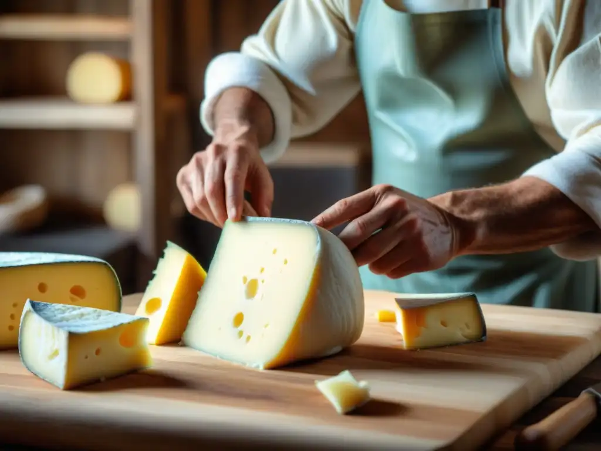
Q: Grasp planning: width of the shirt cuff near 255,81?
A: It's about 0.12 m across.
